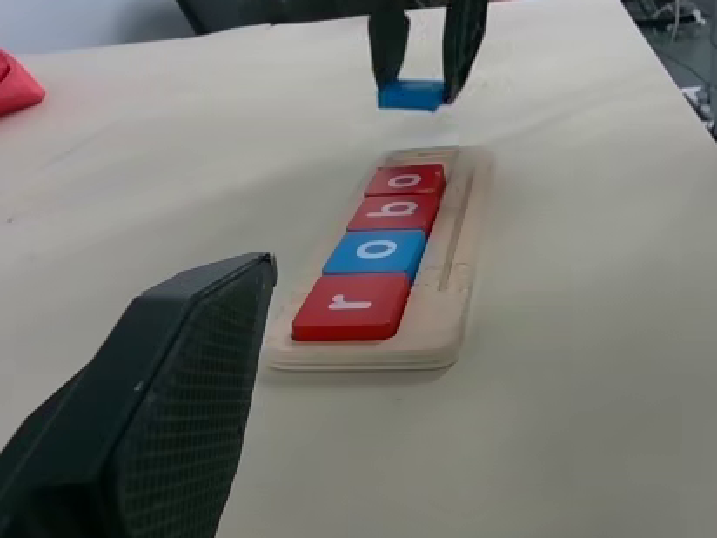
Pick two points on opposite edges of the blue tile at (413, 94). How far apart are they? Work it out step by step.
Physical size ≈ 3.7 cm
Endpoints: (378, 94), (442, 94)
Size in the image = 442 − 378 = 64 px
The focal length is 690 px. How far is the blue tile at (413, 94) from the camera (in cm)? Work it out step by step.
Distance = focal length × physical size / size in the image = 690 × 3.7 / 64 = 39.9 cm
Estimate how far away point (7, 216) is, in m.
0.38
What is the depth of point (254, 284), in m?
0.10
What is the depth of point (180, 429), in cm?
6.8
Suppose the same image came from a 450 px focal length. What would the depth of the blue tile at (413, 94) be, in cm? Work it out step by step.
Distance = focal length × physical size / size in the image = 450 × 3.7 / 64 = 26.0 cm
